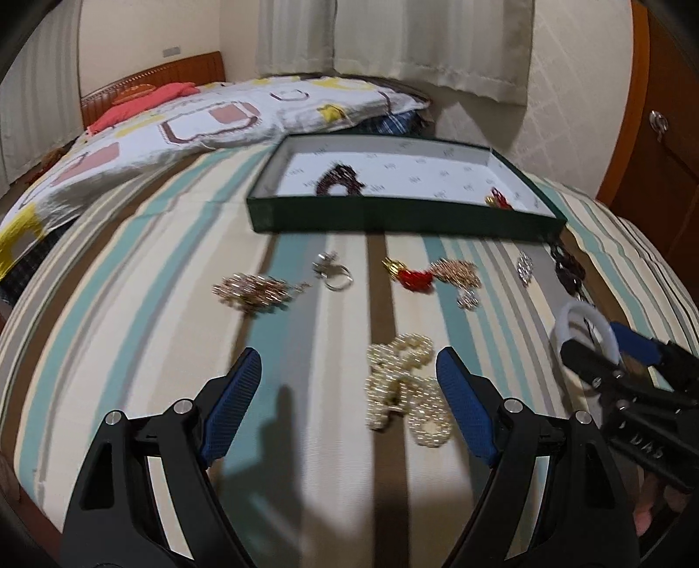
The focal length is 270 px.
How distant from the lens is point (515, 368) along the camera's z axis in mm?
142

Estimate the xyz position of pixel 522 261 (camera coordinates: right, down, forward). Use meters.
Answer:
(0.160, -0.019, 0.212)

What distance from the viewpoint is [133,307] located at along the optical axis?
16.0cm

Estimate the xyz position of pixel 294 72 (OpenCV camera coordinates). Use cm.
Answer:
(-29.0, -109.4, 107.2)

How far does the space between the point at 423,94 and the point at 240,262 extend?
102.9 centimetres

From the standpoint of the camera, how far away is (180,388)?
12.4 cm

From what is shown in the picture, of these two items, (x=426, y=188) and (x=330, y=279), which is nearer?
(x=330, y=279)

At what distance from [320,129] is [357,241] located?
22.87 inches

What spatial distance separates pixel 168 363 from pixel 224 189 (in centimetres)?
22.8

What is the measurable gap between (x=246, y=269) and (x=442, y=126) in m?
1.020

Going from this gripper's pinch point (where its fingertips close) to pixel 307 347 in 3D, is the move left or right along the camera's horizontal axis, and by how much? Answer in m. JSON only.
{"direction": "left", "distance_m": 0.024}

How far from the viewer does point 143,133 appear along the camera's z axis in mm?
449

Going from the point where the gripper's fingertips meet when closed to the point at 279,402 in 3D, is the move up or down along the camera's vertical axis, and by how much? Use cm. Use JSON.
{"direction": "down", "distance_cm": 2.8}

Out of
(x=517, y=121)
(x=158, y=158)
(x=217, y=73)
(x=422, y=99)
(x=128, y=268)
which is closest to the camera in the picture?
(x=128, y=268)

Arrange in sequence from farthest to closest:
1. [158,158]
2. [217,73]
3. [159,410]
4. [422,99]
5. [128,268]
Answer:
[217,73] > [422,99] > [158,158] > [128,268] > [159,410]

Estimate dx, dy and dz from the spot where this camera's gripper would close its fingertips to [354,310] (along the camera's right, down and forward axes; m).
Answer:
(0.004, -0.017, 0.042)

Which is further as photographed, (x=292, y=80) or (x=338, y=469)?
(x=292, y=80)

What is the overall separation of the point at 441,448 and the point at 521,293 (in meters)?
0.142

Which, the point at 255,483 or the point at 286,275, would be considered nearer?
the point at 255,483

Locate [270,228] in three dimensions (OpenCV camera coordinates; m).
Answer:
(-0.070, -0.047, 0.226)

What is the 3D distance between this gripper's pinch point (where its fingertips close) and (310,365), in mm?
27

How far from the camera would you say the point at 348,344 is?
0.155 meters

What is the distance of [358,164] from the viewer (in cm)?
34.0

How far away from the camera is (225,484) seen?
92 mm

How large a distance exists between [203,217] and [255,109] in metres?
0.545

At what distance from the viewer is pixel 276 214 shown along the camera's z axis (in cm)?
21.6

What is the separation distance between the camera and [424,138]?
35.8cm
